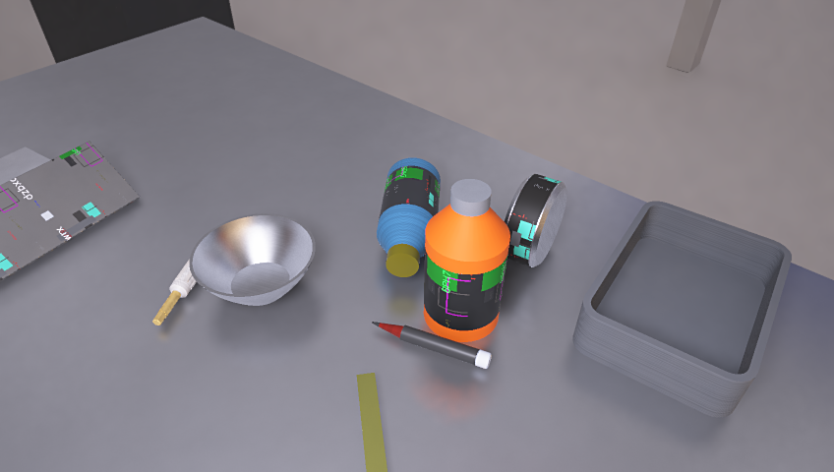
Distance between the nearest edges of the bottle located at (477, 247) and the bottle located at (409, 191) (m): 0.014
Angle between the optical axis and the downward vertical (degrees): 49
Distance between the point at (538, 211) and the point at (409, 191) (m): 0.127
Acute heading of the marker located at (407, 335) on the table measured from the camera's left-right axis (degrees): 23
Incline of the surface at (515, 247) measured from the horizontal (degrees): 87
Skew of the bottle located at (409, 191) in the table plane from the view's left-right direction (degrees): 86
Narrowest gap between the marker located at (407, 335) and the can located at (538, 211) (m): 0.101
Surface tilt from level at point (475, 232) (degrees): 52
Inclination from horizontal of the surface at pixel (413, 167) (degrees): 2
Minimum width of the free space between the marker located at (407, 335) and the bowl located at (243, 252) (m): 0.072
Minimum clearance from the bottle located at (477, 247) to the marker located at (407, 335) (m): 0.006
